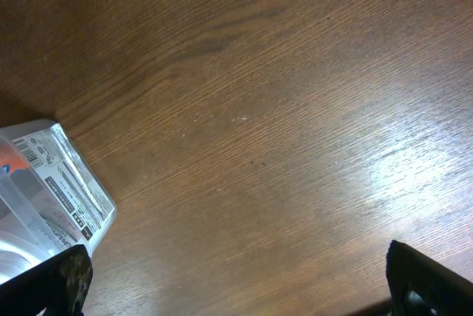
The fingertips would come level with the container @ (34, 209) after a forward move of 8 cm.
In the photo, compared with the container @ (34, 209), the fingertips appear lower.
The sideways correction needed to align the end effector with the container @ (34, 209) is 12 cm left.
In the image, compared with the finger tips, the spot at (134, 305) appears lower.
